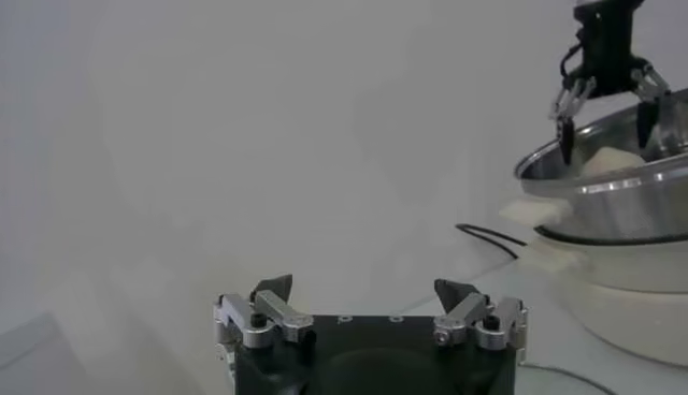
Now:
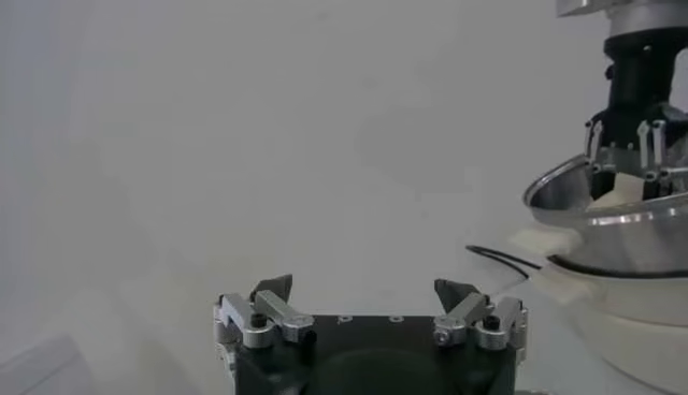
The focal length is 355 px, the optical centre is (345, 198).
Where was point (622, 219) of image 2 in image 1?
[611, 186]
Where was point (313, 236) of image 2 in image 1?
[302, 216]
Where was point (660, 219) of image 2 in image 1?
[648, 184]
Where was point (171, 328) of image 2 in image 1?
[158, 310]
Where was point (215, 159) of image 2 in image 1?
[201, 137]
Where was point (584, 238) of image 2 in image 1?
[573, 207]
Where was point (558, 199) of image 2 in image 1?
[547, 170]
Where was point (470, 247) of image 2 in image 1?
[459, 226]
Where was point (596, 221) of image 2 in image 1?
[585, 190]
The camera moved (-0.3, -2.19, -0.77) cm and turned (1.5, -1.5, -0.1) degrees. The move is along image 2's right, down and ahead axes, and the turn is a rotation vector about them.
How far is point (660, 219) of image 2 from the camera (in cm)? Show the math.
In image 1: (648, 184)
Lens distortion: small
Corrected for the turn = (648, 184) rotated by (-1.5, 1.5, 0.1) degrees = (664, 194)
Shift in y = 194 − 219 = -25 px
Pixels from centre = 194 − 198 = -4 px
Depth = (focal length × move down − pixels from centre × move ahead) / shift = (355 × (-2.19) − (-4) × (-0.77)) / (-25) = (-777.45 − 3.08) / (-25) = -780.53 / (-25) = 31.2 cm
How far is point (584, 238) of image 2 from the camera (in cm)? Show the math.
In image 1: (573, 207)
Lens distortion: small
Corrected for the turn = (573, 207) rotated by (-1.5, 1.5, 0.1) degrees = (587, 217)
Shift in y = 217 − 238 = -21 px
Pixels from centre = 217 − 198 = 19 px
Depth = (focal length × move down − pixels from centre × move ahead) / shift = (355 × (-2.19) − 19 × (-0.77)) / (-21) = (-777.45 − (-14.63)) / (-21) = -762.82 / (-21) = 36.3 cm
